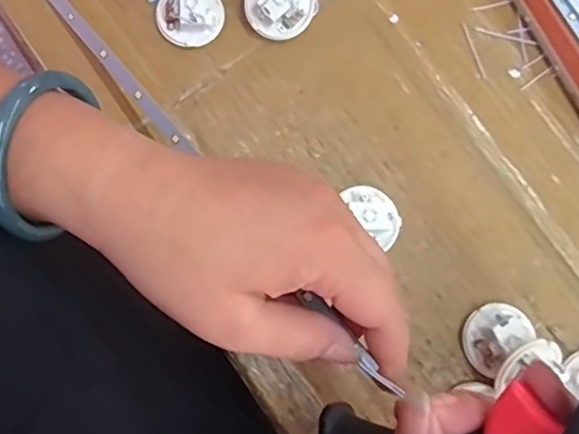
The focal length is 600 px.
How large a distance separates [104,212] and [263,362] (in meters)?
0.148

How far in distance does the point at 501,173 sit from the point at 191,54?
0.620 ft

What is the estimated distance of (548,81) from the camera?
371 millimetres

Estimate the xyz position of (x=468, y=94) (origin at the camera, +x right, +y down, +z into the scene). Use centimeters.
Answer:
(10.2, -7.2, 36.2)

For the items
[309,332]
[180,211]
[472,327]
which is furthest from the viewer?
[472,327]

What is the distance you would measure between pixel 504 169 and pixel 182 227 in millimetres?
222

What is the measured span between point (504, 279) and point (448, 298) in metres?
0.033

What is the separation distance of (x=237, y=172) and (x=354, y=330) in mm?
85

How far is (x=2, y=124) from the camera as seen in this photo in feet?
0.714

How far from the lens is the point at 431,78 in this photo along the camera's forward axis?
0.360 meters

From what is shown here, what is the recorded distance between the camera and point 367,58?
357 millimetres

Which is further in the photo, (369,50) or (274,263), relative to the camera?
(369,50)

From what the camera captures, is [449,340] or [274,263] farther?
[449,340]

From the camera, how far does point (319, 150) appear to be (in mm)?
343

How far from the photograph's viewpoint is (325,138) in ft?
1.133

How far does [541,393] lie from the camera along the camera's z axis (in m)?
0.234

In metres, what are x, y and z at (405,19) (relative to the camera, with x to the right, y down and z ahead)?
(0.067, -0.118, 0.362)

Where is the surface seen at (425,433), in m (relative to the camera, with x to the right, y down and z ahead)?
(0.047, 0.077, 0.231)

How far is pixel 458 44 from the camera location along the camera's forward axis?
0.364m

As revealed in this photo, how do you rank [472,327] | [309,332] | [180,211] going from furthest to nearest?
[472,327] → [309,332] → [180,211]

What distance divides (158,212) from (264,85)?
0.524ft

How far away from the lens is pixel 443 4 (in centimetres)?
36.6

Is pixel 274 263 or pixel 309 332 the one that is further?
pixel 309 332
